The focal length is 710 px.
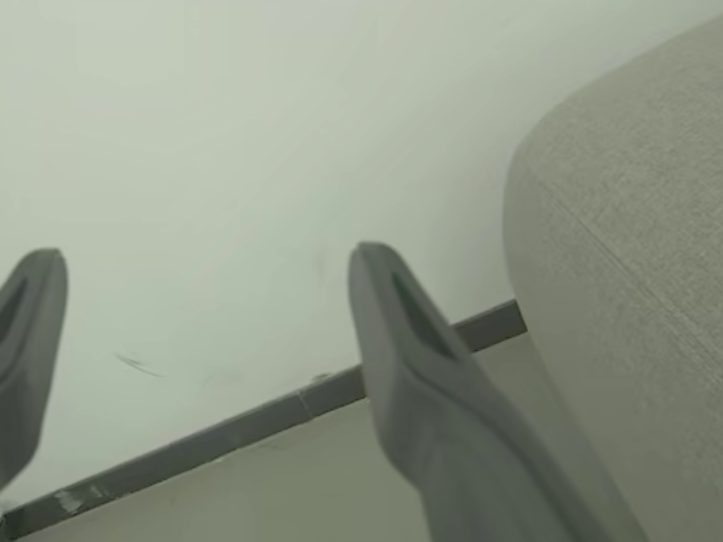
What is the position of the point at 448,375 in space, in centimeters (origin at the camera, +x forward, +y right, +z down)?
(9.0, 1.0, 1.2)

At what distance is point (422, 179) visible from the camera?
0.819 metres

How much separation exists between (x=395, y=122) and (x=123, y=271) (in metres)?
0.349

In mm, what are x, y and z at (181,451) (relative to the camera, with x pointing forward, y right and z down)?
(947, -238, 246)

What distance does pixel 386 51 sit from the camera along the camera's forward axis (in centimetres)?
74.3

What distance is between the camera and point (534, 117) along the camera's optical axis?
80.5 centimetres

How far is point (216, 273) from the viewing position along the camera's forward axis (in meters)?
0.835

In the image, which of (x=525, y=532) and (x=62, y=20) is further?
(x=62, y=20)

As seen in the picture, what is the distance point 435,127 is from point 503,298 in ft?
0.745

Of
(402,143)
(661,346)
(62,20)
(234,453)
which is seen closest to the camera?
(661,346)

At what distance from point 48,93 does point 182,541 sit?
1.807 ft

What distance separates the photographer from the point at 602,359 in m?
0.432

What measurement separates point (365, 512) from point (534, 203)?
0.421 meters

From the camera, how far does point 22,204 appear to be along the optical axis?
0.750 meters

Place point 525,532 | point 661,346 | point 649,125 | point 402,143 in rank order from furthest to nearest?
point 402,143, point 649,125, point 661,346, point 525,532

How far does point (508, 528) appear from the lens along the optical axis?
7.4 cm

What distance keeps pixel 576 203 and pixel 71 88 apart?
1.649 ft

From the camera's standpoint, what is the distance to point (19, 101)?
695mm

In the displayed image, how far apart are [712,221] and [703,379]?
78 mm

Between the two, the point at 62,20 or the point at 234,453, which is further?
the point at 234,453

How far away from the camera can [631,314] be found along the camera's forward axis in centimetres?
40.1

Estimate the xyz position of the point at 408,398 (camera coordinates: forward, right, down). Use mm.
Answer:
(90, 5, 15)

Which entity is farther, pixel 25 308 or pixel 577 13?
pixel 577 13
